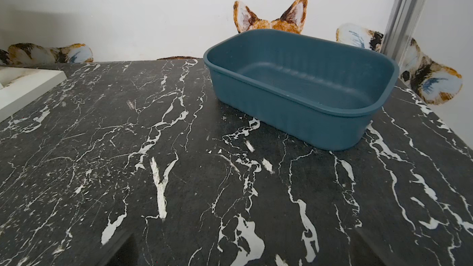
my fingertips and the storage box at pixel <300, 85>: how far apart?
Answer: 31.6 cm
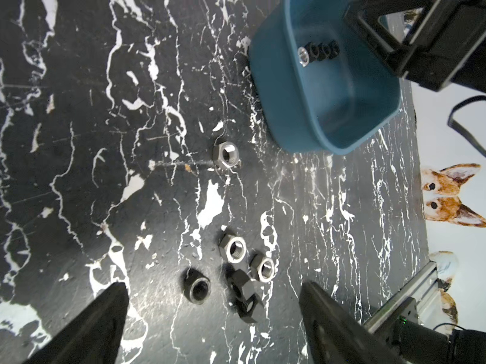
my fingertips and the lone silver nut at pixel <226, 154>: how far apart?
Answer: 13.4 cm
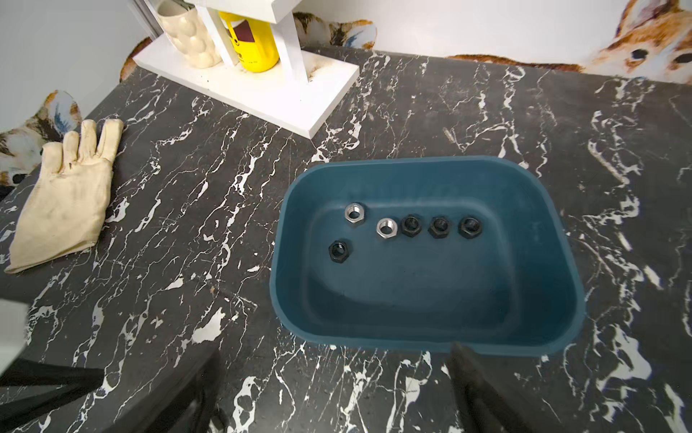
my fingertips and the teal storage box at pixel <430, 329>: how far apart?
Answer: 17.5 cm
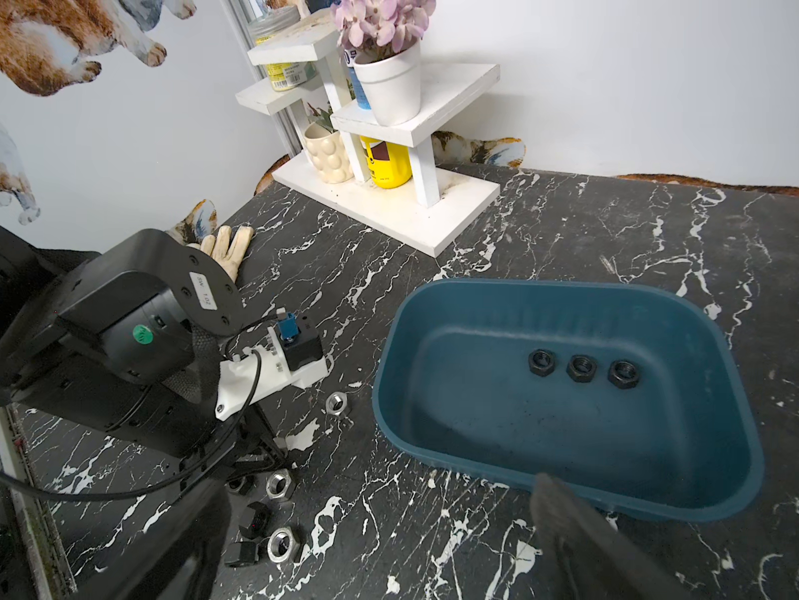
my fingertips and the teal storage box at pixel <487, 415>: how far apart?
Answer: 23.8 cm
